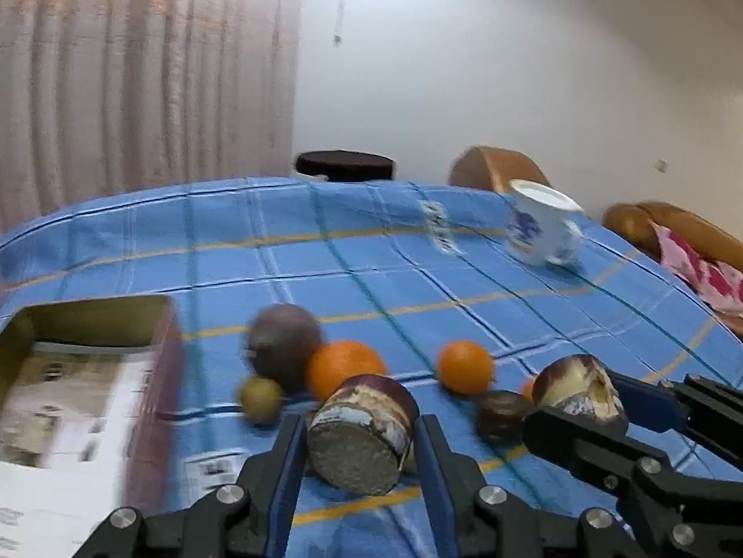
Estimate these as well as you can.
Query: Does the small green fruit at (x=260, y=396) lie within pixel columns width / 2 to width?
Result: No
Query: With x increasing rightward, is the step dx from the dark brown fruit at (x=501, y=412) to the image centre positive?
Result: No
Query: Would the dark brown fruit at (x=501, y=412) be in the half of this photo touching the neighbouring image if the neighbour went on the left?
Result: No
